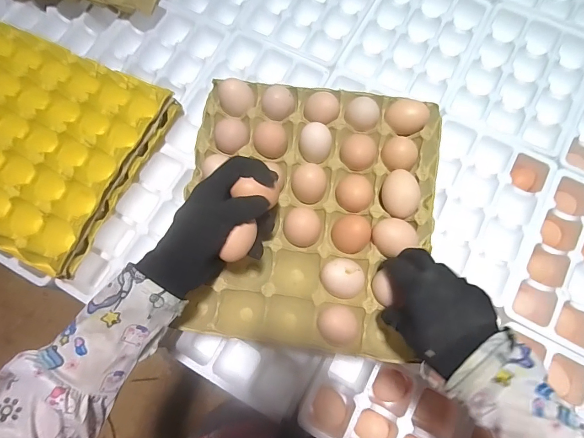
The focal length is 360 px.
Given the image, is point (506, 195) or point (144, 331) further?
point (506, 195)

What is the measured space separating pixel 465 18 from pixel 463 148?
254 millimetres

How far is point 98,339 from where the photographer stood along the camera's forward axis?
280 mm

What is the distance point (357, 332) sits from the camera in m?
0.355

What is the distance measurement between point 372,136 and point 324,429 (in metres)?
0.377

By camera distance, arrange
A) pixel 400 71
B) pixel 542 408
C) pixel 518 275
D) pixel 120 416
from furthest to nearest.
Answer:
pixel 120 416 > pixel 400 71 > pixel 518 275 > pixel 542 408

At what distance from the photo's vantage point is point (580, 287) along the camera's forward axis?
1.653 feet

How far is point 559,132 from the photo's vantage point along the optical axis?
55.0cm

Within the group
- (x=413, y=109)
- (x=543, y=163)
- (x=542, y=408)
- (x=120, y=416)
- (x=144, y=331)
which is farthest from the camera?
(x=120, y=416)

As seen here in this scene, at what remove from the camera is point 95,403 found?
0.286 m

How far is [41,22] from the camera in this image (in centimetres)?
66.1

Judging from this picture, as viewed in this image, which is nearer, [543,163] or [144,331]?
[144,331]

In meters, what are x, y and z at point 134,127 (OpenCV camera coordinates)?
(-0.214, -0.125, 0.505)

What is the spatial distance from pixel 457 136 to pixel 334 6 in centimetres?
31.4

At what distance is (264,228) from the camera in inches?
13.93

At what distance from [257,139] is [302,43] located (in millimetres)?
291

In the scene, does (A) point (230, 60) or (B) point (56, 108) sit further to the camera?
(A) point (230, 60)

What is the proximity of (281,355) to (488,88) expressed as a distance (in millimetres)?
523

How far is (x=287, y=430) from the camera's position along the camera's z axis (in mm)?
366

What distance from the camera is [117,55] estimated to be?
0.628 m

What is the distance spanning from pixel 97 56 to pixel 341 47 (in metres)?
0.412

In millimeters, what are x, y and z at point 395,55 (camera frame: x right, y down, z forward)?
(175, -275, 607)

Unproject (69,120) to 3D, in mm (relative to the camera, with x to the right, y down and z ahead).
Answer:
(-311, -138, 523)
